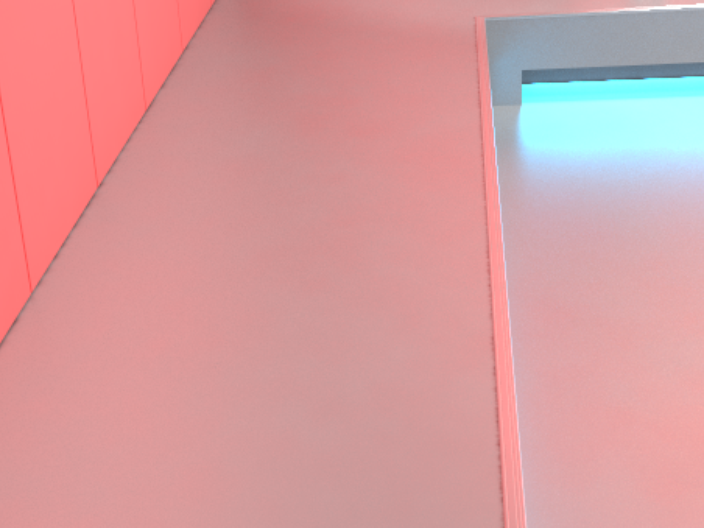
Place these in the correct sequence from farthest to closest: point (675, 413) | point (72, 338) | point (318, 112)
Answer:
point (318, 112)
point (675, 413)
point (72, 338)

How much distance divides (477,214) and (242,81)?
1058 mm

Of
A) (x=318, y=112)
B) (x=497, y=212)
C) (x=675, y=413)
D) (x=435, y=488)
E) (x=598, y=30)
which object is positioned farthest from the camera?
(x=598, y=30)

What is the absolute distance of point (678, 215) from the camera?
3150mm

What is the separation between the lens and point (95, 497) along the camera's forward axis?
1762 mm

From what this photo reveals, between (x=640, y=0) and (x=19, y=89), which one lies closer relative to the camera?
(x=19, y=89)

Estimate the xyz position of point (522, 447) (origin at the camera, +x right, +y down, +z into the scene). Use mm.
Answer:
(276, 301, 2302)

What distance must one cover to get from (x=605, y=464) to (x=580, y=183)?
4.05ft

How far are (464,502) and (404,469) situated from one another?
10 cm

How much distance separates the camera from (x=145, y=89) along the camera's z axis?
3.24m

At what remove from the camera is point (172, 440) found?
1885 millimetres

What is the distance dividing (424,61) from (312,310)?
4.60 feet

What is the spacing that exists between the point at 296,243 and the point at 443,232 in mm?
261

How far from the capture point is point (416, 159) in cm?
285

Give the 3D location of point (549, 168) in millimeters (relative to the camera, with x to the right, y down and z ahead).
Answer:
(477, -232, 3457)

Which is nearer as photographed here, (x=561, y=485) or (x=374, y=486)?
(x=374, y=486)

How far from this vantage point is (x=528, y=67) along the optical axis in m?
3.88

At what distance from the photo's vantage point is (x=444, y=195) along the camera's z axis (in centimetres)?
266

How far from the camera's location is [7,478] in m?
1.81

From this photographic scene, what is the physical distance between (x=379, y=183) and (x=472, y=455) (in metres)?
1.01

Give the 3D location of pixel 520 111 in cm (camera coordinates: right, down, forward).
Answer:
(46, -42, 387)

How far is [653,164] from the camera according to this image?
345cm

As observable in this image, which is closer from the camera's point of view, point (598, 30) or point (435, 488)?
point (435, 488)
